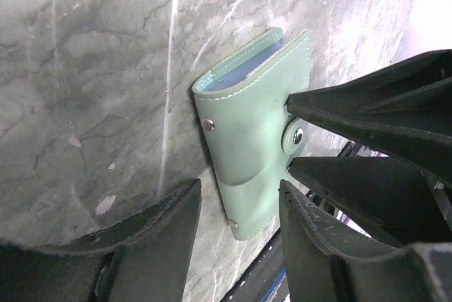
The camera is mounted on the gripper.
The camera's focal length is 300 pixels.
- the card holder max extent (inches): 5
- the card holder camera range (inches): 6
